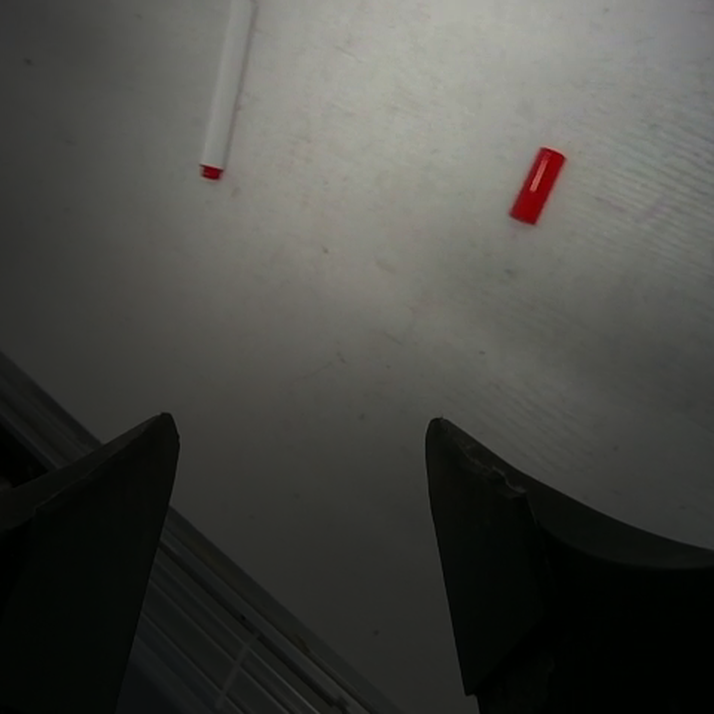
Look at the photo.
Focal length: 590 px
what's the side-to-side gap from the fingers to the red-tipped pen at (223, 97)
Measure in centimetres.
Left 5.1 cm.
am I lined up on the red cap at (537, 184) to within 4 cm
No.
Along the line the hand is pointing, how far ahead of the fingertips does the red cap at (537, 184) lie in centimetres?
About 13.3 cm.
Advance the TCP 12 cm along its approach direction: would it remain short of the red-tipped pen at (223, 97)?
Yes.
